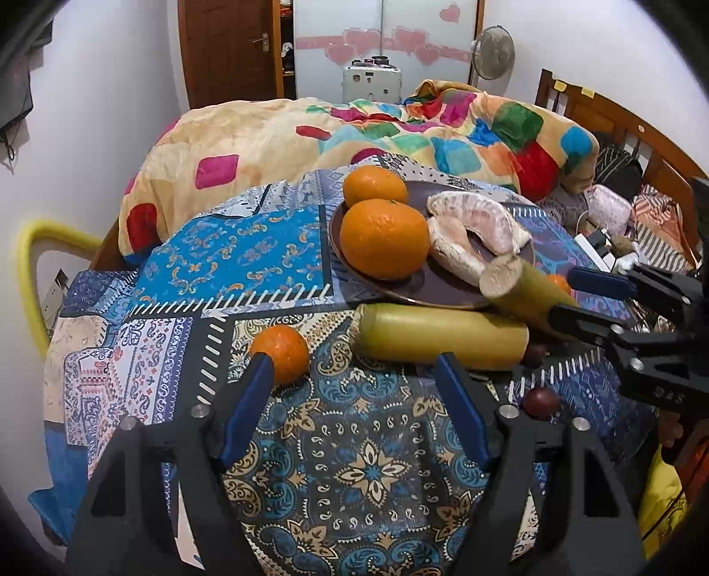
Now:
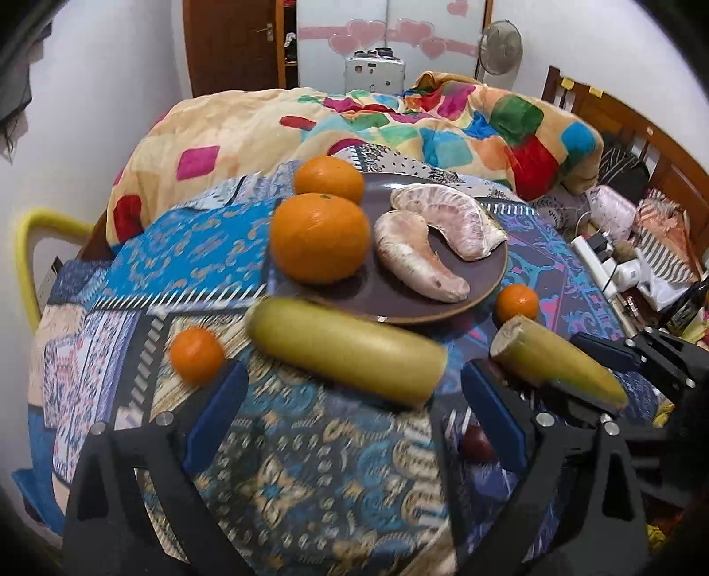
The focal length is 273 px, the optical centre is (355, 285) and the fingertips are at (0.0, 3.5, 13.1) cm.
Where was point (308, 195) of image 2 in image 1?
[377, 201]
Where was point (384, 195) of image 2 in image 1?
[422, 202]
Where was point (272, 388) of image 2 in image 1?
[358, 377]
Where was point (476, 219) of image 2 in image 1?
[505, 222]
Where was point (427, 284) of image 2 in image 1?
[482, 277]
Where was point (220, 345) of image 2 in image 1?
[305, 340]
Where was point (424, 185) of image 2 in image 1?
[456, 193]
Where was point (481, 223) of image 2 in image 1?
[509, 225]
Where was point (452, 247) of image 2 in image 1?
[487, 247]
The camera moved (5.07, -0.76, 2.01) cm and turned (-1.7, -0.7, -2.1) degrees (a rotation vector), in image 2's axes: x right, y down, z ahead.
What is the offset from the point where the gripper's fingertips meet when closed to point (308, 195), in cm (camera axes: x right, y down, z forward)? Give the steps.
In image 1: (377, 201)
Lens distortion: small
With the camera's turn undone = (377, 201) rotated by (1.7, 0.7, 2.1) degrees = (384, 193)
Disparity in x = 384 - 308 = 76 px
Pixels from centre = 384 - 355 = 29 px
Depth = (focal length * move right - pixels from centre * move ahead) / disparity = (273 * 5.07 - 29 * 2.01) / 76 = (1384.11 - 58.29) / 76 = 1325.82 / 76 = 17.4 cm
Right of the camera ~ -3.1 cm
Down from the camera ~ -6.0 cm
From the fingertips = (right, down, depth) - fingertips = (-3.1, -6.0, 17.4) - (0.0, 3.5, 13.1) = (-3.1, -9.5, 4.3) cm
If I closed now, would that point be between the fingertips? no
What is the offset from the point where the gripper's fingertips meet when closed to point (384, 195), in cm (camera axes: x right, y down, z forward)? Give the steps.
In image 1: (422, 202)
Lens distortion: too large to triangulate
Estimated depth ~ 26.6 cm
Right of the camera ~ 3.0 cm
Down from the camera ~ -9.2 cm
From the fingertips = (right, down, depth) - fingertips = (3.0, -9.2, 26.6) - (0.0, 3.5, 13.1) = (3.0, -12.7, 13.5) cm
If I closed now, would that point be between the fingertips? no
